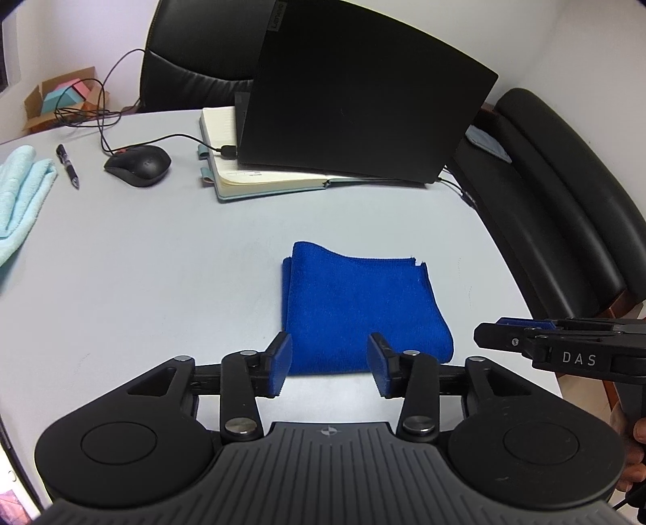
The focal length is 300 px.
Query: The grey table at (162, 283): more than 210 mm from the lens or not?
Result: Yes
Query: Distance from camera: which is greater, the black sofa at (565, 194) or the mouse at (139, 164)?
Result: The black sofa lies farther out.
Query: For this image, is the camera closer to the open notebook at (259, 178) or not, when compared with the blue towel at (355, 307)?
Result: No
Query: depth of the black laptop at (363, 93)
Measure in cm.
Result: Maybe 30.2 cm.
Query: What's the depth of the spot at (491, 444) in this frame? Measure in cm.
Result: That's 5.0 cm.
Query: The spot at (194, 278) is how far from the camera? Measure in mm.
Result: Somewhere near 279 mm.
